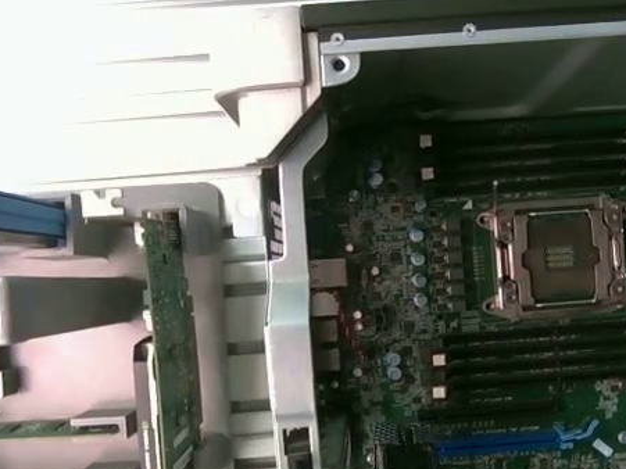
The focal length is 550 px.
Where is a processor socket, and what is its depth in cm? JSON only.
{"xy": [560, 249], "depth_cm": 35.3}
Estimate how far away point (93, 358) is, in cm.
36.1
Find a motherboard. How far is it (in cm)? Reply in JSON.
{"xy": [544, 293], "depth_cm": 35.3}
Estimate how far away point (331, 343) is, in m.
0.343
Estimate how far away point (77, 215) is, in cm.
32.9
